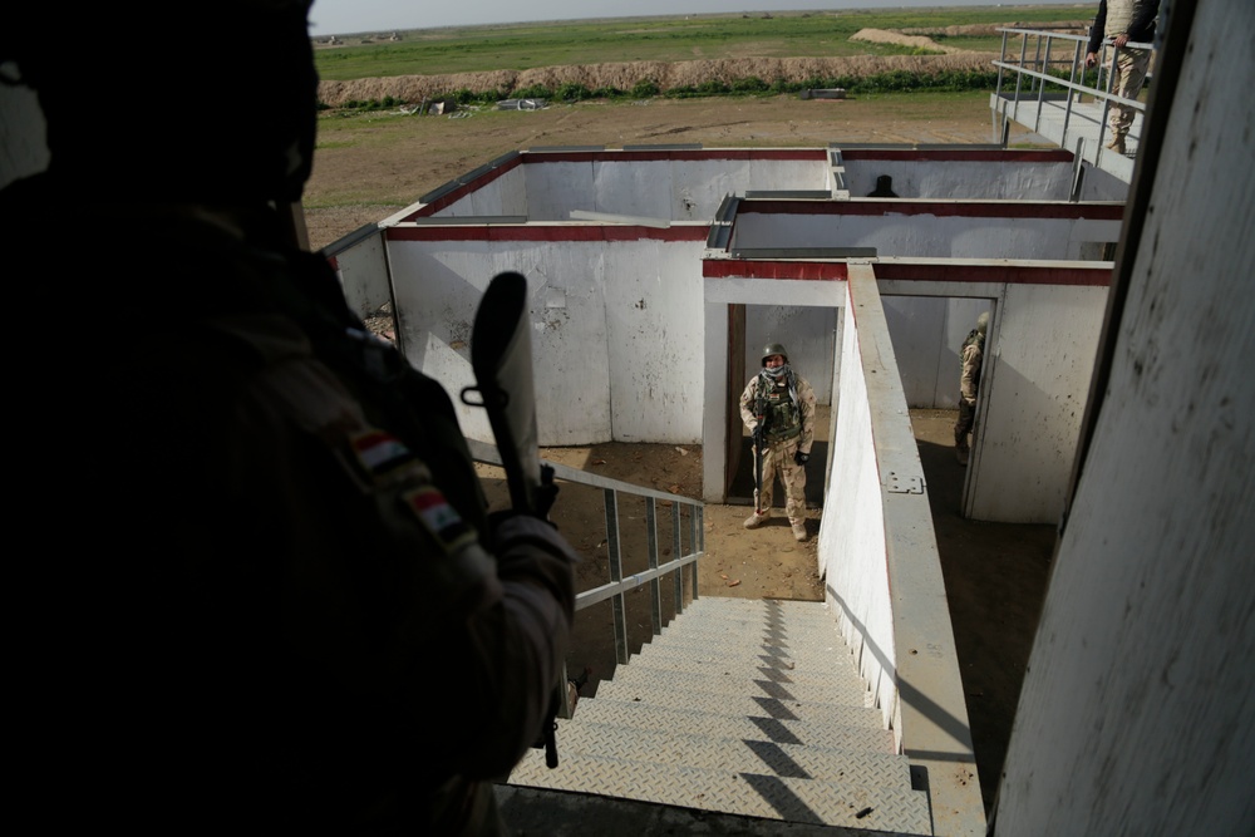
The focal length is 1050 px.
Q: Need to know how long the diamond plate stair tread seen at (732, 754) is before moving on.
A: It's about 90 cm long.
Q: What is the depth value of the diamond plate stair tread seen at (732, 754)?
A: 264 cm, roughly.
